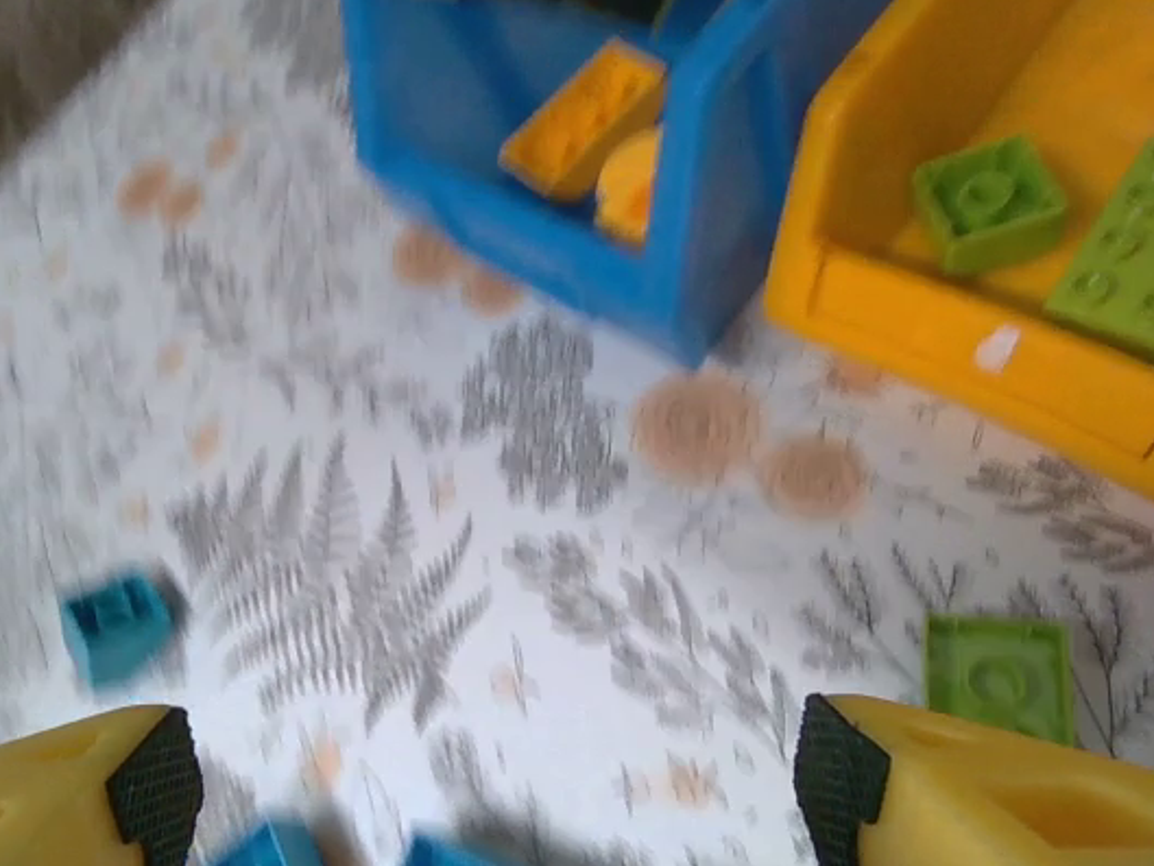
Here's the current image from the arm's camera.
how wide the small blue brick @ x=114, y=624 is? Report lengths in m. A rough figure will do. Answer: 0.04 meters
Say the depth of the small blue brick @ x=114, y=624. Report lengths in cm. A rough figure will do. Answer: 33 centimeters
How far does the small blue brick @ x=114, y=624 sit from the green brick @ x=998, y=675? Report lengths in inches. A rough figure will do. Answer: 12 inches
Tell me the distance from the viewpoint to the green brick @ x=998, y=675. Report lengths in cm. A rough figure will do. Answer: 21 centimeters
